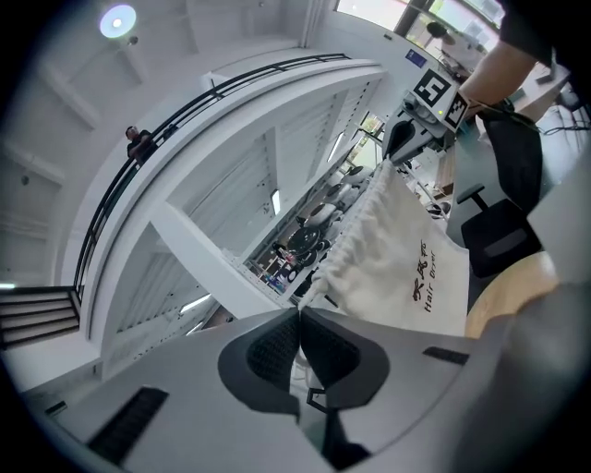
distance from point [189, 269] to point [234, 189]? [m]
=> 1.560 metres
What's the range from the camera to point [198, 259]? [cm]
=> 83.4 centimetres
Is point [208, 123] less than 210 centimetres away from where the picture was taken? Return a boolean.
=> true
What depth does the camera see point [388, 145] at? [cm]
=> 22.1 centimetres
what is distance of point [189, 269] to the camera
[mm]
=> 814 millimetres
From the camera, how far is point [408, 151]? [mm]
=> 192 millimetres
